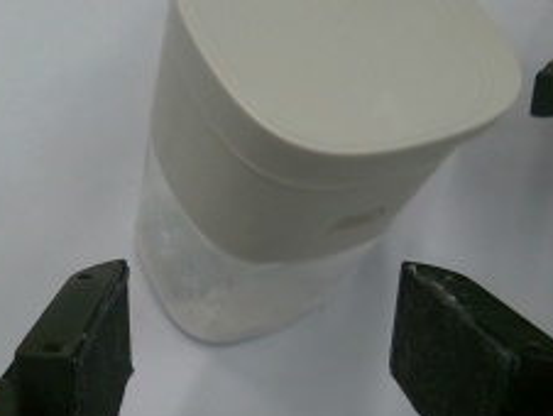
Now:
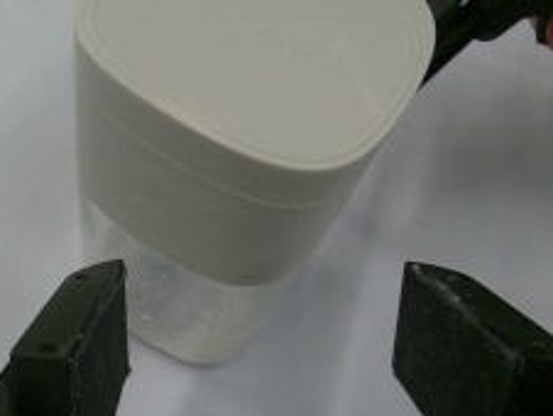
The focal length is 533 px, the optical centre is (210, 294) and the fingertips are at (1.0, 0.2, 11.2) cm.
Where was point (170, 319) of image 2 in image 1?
[191, 294]
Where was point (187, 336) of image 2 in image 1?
[206, 311]
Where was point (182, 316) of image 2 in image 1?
[203, 292]
